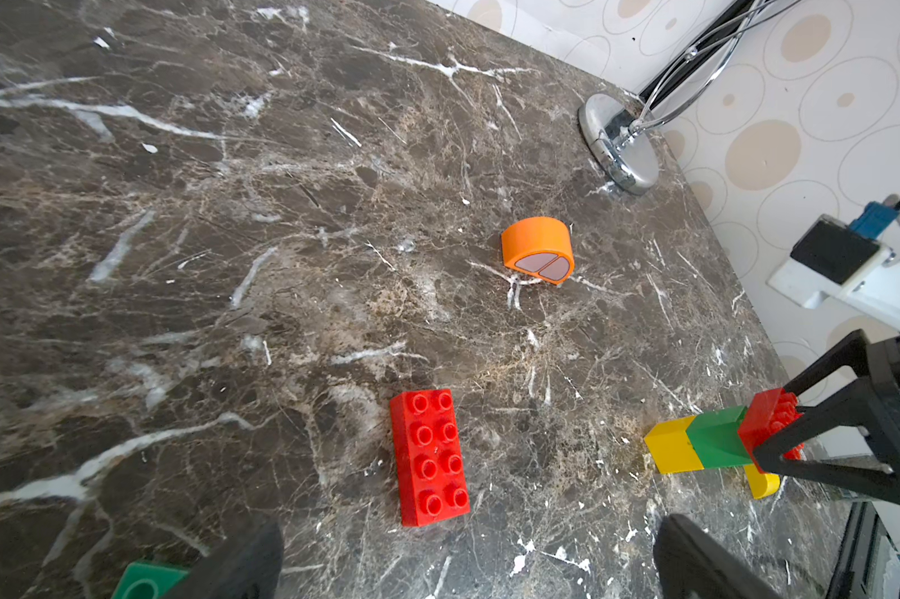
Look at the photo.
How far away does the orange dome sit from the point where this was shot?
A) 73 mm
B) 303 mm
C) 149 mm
B
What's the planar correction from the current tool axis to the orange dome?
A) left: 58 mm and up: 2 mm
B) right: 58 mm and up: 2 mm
B
